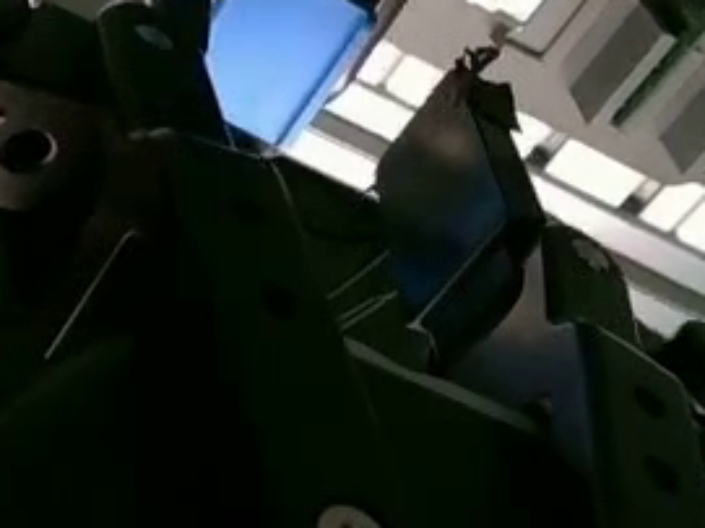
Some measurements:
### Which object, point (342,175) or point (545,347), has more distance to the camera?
point (342,175)

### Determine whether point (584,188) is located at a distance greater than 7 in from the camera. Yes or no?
Yes

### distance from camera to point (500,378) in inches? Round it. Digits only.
4

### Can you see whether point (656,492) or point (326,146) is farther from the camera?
point (326,146)

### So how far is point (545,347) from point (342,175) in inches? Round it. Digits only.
10

